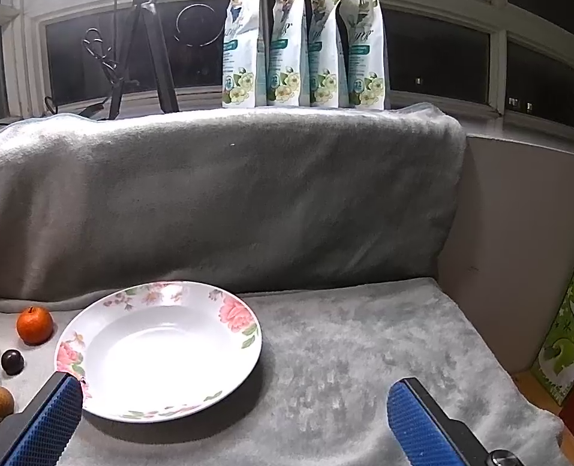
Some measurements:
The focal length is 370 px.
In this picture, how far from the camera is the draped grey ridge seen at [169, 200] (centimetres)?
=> About 35.1 cm from the camera.
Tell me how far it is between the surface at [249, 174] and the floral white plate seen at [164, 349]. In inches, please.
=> The distance is about 7.3 in.
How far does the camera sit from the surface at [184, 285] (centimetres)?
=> Somewhere near 36.0 cm.
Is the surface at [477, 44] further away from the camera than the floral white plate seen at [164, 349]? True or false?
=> True.
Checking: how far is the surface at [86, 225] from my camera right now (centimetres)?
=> The surface at [86, 225] sits about 33.5 cm away.
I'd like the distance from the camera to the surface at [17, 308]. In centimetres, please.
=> About 35.2 cm.
